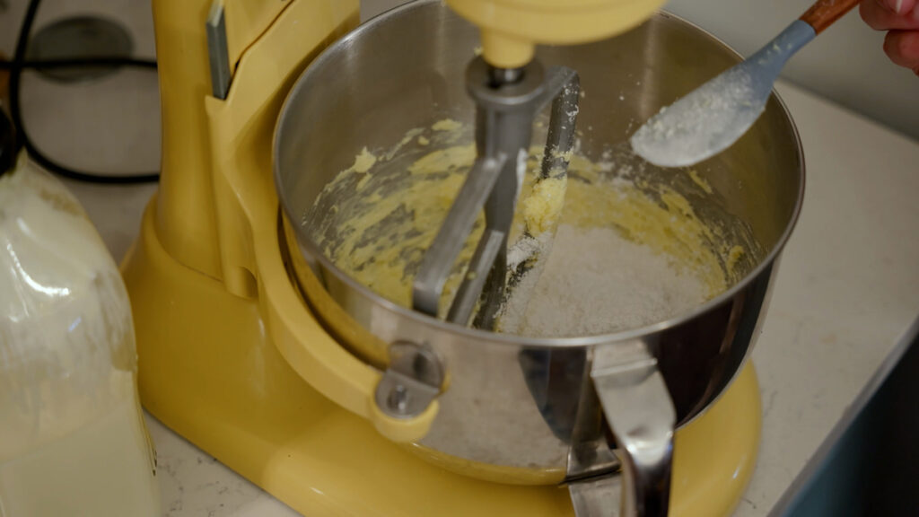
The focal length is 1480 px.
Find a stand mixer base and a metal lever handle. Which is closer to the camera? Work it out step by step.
Stand mixer base: pixel (343, 446), depth ~ 68.4 cm
Metal lever handle: pixel (638, 424), depth ~ 55.7 cm
Compare the depths: 55.7 < 68.4
Answer: metal lever handle
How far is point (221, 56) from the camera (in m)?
0.616
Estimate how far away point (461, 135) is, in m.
0.760
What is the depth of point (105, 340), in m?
0.619
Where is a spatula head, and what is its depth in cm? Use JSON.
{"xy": [718, 107], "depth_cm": 61.0}
